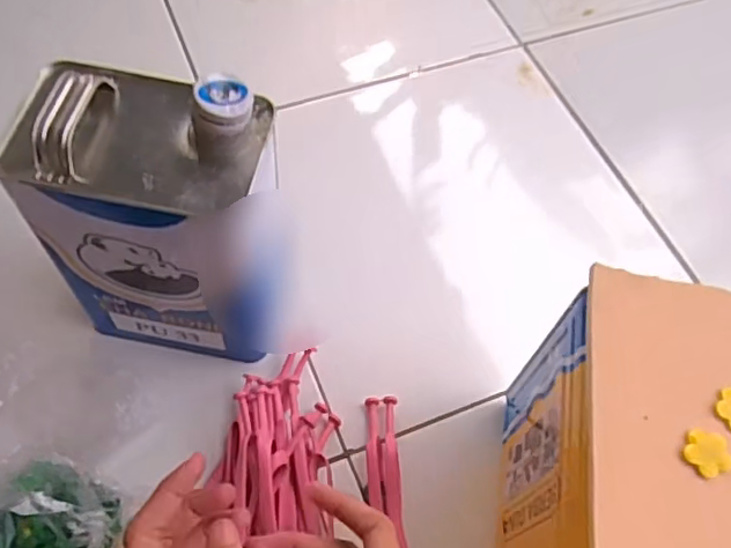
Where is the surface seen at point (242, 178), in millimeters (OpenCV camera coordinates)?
(-80, -62, 429)

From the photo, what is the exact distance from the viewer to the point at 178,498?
0.982ft

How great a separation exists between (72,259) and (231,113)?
0.176 metres

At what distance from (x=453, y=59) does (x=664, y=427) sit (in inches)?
22.05

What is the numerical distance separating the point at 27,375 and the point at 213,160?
25.9 centimetres

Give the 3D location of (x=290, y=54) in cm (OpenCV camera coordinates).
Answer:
(-9.0, -26.3, 79.9)

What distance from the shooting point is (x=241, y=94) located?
0.423m

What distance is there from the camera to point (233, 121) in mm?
419

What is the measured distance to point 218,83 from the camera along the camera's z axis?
0.417 m

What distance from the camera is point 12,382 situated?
0.536 metres

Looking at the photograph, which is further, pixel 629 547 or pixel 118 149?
pixel 118 149

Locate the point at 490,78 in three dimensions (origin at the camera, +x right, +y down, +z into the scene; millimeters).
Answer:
(149, -233, 797)

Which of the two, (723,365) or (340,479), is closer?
(723,365)

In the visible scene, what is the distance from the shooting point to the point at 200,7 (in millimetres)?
824

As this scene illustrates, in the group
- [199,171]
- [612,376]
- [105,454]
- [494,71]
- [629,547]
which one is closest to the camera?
[629,547]

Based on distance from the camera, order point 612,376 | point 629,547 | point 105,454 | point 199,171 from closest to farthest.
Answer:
point 629,547, point 612,376, point 199,171, point 105,454

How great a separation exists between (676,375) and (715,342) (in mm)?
32

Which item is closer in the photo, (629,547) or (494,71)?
(629,547)

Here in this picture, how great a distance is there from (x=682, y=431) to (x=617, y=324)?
0.064 meters

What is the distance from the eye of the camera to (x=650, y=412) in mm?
357

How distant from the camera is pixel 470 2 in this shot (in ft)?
2.795

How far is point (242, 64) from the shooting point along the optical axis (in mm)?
787

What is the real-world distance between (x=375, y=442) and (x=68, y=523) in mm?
244
